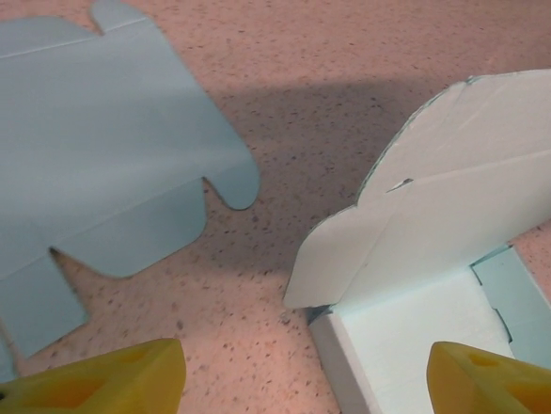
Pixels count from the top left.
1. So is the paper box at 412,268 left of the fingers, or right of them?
The paper box at 412,268? right.
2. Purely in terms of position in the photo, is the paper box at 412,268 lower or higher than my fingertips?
The paper box at 412,268 is higher in the photo.
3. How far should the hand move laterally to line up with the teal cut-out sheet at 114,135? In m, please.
0.133 m to the left to line up with the teal cut-out sheet at 114,135.
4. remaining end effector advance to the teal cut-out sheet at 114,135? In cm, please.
18.0 cm along the approach axis.
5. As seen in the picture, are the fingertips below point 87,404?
No.
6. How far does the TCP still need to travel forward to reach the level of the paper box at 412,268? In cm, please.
11.5 cm more.
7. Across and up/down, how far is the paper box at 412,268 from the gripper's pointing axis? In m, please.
To center the paper box at 412,268 on the tool axis, the gripper moves 0.063 m to the right and 0.049 m down.
